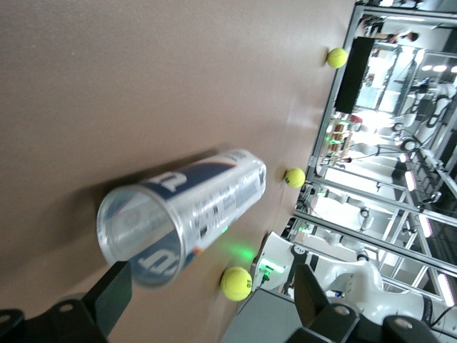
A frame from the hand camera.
Is the breadth of the navy-and-white tennis can smaller than 4.3 centimeters? Write 1 for yes and 0 for no.
=> 0
